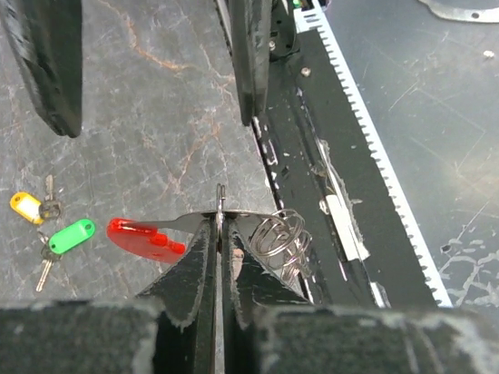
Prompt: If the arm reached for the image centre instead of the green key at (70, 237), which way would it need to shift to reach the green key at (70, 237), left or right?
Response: left

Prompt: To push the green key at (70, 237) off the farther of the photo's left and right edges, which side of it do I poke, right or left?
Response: left

